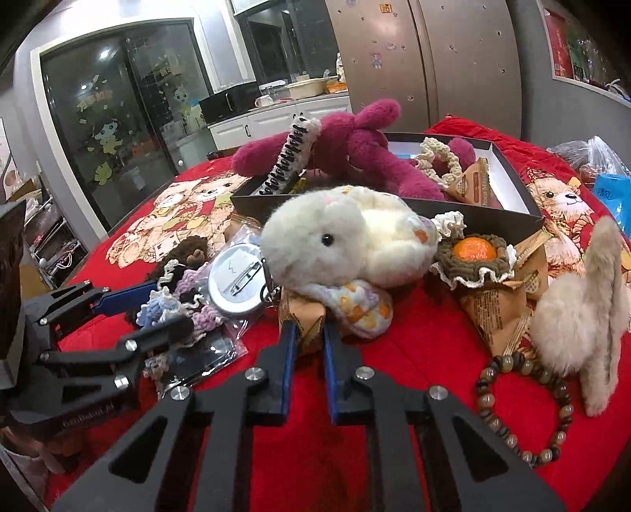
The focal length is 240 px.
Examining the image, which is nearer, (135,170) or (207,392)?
(207,392)

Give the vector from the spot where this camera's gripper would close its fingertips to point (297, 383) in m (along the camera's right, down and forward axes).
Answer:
(-0.008, 0.034, 0.002)

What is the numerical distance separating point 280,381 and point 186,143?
232.1 cm

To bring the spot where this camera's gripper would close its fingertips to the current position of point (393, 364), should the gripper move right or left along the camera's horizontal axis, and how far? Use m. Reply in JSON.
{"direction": "right", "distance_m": 0.048}

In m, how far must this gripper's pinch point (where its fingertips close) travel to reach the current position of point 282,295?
0.024

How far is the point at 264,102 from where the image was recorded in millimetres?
1602

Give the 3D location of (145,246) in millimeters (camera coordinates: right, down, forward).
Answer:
(-254, -27, 316)

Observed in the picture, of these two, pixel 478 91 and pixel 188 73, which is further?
pixel 188 73

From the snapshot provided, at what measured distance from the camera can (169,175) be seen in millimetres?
1689

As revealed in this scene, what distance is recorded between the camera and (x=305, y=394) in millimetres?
125

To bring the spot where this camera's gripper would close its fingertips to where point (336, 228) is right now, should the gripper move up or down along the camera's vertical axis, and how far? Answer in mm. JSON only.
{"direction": "up", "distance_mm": 52}

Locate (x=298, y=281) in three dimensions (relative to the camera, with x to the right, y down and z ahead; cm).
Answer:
(-0.5, 0.9, 11.5)

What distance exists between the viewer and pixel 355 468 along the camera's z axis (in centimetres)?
8.7

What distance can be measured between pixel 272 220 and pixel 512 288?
0.133 meters

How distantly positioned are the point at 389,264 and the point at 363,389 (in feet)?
0.202

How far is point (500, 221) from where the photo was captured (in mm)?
142

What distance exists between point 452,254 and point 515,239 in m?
0.076

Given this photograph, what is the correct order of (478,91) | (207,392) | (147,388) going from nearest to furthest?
(207,392) → (147,388) → (478,91)

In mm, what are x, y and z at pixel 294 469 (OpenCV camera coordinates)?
(-7, 106, 91)

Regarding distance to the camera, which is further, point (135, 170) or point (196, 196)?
point (135, 170)

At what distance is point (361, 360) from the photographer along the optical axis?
89mm

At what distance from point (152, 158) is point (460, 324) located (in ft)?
6.903

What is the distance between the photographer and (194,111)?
1.746 metres

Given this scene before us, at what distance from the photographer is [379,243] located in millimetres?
117

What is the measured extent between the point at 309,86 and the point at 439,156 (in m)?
1.664

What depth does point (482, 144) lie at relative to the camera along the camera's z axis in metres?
0.257

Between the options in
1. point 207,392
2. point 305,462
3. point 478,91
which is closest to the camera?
point 207,392
